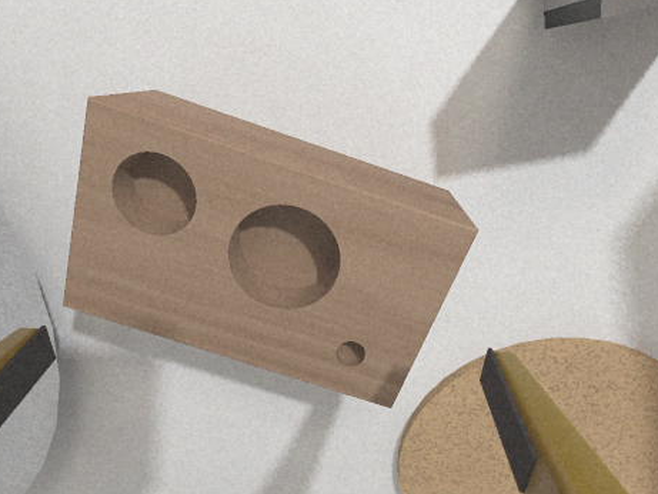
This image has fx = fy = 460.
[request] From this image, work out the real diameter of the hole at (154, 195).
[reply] 1.9cm
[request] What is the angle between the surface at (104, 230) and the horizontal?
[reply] 0°
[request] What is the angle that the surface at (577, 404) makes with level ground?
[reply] 0°
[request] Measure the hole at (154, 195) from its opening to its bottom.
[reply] 1.1cm
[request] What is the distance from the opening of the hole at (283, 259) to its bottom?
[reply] 1.2cm
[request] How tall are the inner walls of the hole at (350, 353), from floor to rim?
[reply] 0.5cm
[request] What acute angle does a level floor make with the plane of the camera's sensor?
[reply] 21°
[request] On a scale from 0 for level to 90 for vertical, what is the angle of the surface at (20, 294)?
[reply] 21°
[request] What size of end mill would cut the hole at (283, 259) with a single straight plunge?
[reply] 2.5cm
